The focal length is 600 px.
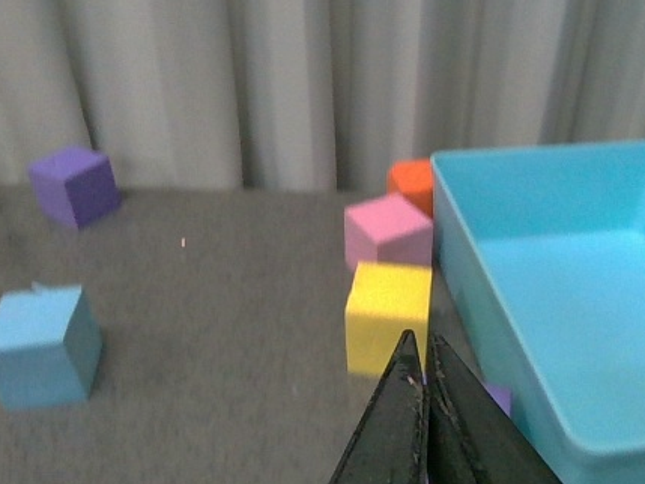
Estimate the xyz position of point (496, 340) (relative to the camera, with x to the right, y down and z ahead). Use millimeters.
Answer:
(115, 65, 390)

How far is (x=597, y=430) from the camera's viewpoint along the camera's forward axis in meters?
0.400

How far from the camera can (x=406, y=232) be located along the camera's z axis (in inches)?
19.70

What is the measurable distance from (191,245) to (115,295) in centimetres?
9.2

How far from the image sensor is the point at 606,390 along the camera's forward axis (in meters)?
0.427

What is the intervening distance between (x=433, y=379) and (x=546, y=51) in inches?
22.88

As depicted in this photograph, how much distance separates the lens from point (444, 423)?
7.8 centimetres

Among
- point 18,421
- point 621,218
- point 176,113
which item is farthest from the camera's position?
point 176,113

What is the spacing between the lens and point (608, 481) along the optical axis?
294 millimetres

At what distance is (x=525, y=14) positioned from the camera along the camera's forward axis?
58.0 cm

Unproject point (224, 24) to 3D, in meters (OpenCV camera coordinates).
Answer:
(-0.099, -0.220, 0.602)

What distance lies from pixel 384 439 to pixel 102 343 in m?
0.455

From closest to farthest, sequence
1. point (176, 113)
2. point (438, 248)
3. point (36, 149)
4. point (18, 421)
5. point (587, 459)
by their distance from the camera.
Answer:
point (587, 459), point (18, 421), point (438, 248), point (176, 113), point (36, 149)

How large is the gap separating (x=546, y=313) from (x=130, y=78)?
48.6 cm

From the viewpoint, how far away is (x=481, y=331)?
1.406 feet

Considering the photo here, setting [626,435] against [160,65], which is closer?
[626,435]

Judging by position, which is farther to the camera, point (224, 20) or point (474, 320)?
point (224, 20)

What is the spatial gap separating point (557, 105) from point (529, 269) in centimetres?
20.8

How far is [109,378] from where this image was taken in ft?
1.519

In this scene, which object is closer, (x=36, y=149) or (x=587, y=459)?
(x=587, y=459)

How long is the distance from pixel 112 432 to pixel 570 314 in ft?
1.195

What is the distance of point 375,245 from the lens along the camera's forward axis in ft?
1.614

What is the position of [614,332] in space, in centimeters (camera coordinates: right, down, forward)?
(23.5, 7.3, 47.2)
